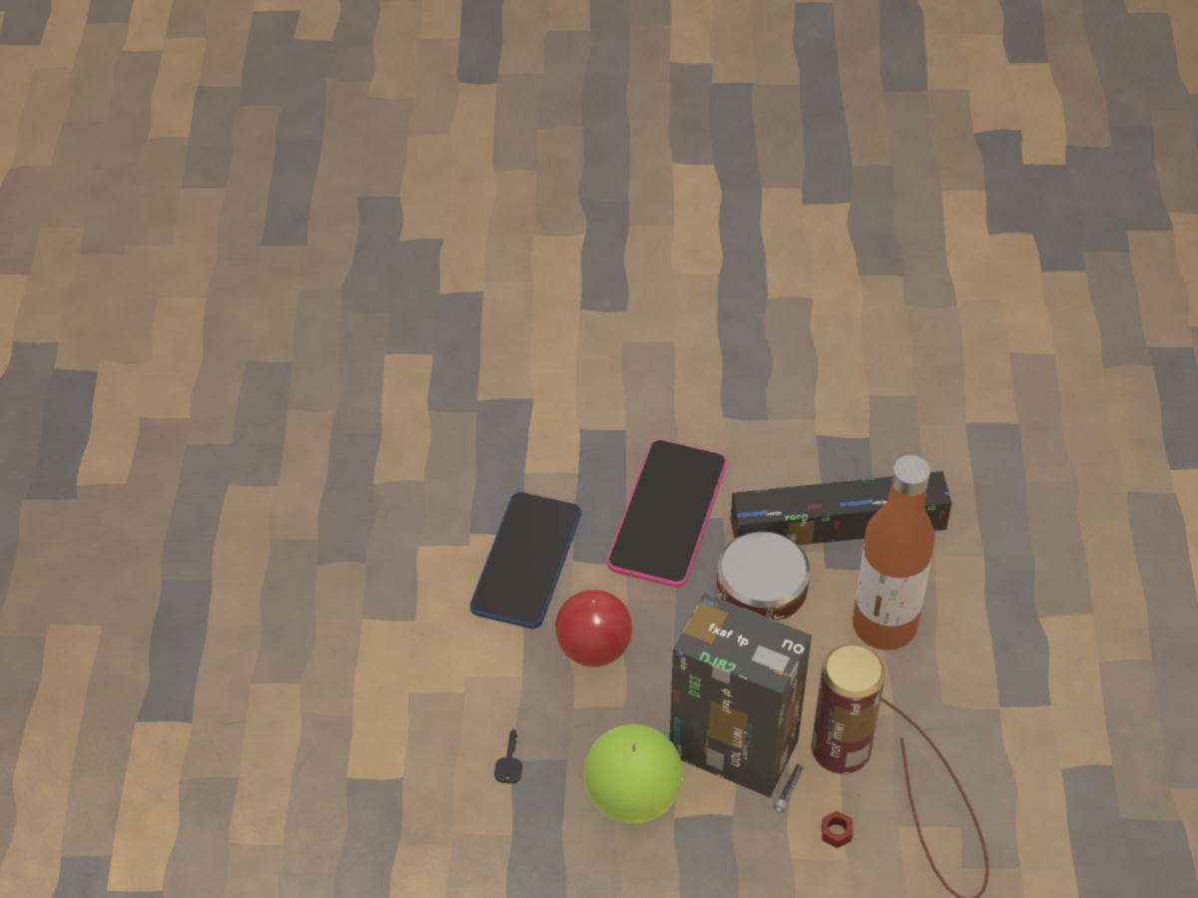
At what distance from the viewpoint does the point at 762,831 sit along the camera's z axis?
6.189ft

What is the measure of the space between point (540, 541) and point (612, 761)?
0.955 feet

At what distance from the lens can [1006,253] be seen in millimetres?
2303

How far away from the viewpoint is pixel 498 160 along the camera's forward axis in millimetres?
2393

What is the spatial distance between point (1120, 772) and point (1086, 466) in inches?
13.34

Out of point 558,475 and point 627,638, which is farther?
point 558,475

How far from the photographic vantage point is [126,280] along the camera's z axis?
228.6cm

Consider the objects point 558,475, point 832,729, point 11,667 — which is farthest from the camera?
point 558,475

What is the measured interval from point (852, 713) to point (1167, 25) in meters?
1.080

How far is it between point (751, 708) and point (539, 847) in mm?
227

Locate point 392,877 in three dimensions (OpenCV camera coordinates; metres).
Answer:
(-0.175, 0.363, 1.861)

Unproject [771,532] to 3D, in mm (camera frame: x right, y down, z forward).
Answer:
(160, 78, 2043)

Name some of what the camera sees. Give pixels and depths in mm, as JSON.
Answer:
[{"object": "key", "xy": [509, 763], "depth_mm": 1924}, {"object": "bolt", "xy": [788, 789], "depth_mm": 1900}]

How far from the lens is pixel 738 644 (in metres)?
1.800

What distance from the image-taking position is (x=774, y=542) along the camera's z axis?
2.032 metres

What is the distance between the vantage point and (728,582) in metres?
2.004

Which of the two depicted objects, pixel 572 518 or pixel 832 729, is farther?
pixel 572 518

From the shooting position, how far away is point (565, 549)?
6.762ft
